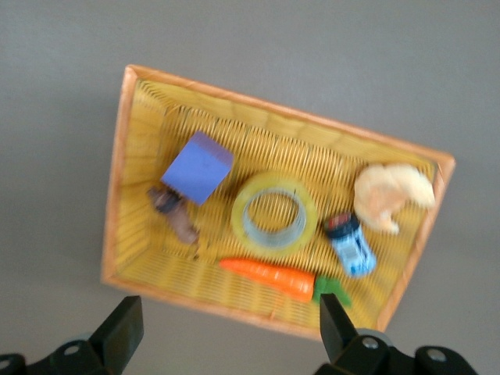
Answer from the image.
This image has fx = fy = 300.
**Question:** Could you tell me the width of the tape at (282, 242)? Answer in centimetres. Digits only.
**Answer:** 11.0

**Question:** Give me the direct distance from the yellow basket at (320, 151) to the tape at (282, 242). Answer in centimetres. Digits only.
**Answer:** 13.3

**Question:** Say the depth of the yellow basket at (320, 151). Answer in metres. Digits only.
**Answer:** 0.407

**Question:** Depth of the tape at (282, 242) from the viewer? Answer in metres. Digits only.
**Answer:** 0.409

